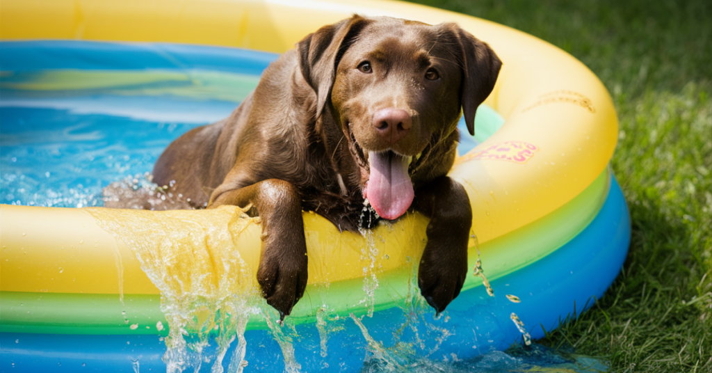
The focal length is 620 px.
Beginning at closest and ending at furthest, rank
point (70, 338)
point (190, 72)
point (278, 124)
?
point (70, 338) → point (278, 124) → point (190, 72)

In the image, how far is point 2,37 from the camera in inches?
210

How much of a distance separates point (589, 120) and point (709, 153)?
2.17 metres

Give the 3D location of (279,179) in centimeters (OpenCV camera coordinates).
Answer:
(-33, -3, 264)

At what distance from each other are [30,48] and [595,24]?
6.87 meters

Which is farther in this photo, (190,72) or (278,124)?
(190,72)

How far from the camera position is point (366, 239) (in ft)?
8.43

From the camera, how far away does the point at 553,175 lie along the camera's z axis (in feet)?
10.4

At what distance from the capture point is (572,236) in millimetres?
3336

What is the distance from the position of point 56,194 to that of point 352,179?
2.51 m

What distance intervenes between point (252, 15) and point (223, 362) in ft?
12.9

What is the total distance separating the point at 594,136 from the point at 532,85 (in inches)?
32.4

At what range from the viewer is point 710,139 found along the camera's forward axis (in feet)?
17.3

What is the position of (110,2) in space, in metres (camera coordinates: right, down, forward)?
(-2.20, -1.65, 5.51)

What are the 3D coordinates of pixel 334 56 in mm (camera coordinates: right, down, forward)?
(-87, -538, 2539)

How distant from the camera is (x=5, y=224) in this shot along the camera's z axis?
2182 mm

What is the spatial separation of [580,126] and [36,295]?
2.85 metres

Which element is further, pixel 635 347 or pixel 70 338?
pixel 635 347

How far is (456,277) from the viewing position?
2.62 meters

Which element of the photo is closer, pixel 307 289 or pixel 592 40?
pixel 307 289

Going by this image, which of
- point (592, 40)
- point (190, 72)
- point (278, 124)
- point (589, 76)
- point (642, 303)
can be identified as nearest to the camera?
point (278, 124)

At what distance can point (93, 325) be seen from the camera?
7.50 feet

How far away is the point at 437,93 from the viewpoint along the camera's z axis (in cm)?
252
